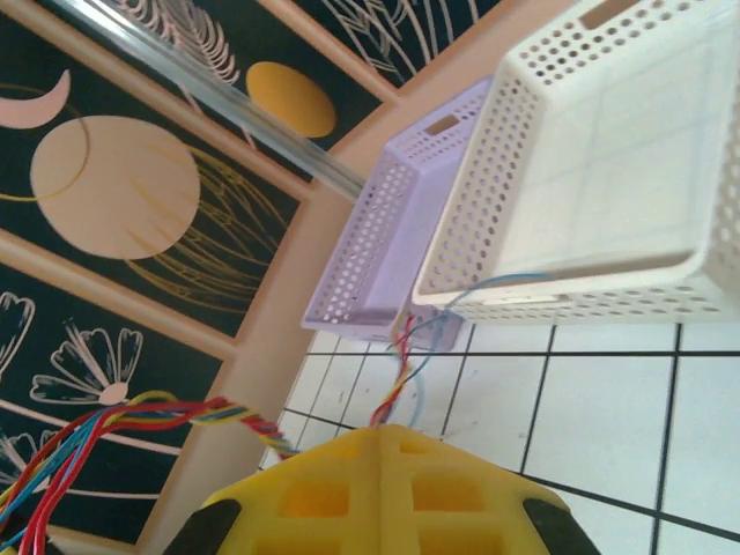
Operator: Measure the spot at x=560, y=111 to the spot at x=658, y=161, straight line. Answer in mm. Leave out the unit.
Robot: 178
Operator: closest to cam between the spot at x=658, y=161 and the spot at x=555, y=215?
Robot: spot at x=658, y=161
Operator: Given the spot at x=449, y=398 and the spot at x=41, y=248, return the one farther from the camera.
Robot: spot at x=41, y=248
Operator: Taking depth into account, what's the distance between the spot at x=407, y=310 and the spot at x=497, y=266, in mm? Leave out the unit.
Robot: 114
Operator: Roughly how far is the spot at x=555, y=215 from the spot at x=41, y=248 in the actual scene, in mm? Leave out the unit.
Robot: 731
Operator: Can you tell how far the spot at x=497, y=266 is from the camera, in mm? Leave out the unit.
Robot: 485
